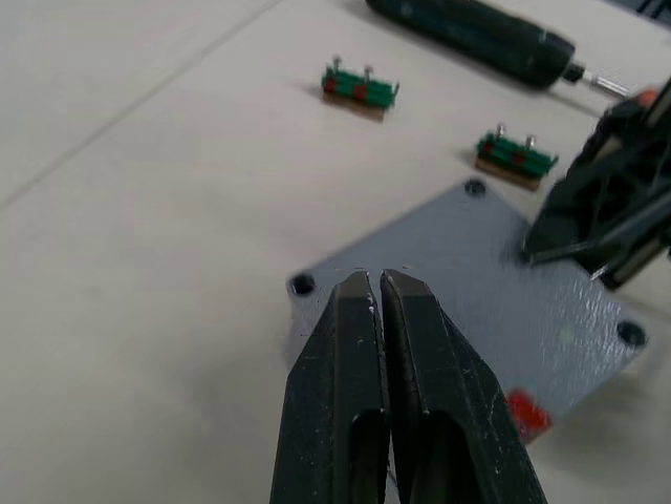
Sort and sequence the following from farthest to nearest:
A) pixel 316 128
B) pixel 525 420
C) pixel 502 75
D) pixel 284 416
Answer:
pixel 502 75, pixel 316 128, pixel 525 420, pixel 284 416

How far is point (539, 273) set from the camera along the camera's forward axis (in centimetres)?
12.4

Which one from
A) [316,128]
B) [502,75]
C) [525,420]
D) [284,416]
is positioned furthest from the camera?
[502,75]

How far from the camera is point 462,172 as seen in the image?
271 millimetres

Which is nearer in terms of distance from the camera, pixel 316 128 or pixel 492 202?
pixel 492 202

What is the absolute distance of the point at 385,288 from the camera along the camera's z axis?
0.291ft

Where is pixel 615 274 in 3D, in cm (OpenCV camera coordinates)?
(9.4, 0.8, 13.8)

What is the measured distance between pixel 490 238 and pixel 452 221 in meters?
0.013

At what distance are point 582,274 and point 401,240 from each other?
5.5cm

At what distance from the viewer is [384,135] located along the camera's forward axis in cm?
27.3

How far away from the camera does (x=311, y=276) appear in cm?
12.5

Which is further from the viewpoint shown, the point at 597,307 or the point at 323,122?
the point at 323,122

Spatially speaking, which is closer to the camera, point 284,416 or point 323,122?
point 284,416

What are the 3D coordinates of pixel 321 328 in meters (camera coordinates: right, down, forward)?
(-0.003, 0.014, 0.075)

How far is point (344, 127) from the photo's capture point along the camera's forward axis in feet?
0.882

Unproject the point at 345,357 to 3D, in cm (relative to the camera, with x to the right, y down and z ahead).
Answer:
(0.1, 1.7, 6.5)

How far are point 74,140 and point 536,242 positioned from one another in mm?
229

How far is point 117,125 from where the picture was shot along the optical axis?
23.1 centimetres

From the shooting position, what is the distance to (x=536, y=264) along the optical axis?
12.5cm

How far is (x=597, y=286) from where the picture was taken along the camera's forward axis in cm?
12.0

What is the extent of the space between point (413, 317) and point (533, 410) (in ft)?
0.204

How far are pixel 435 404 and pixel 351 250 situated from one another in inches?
2.97

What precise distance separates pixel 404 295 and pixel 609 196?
8.8cm
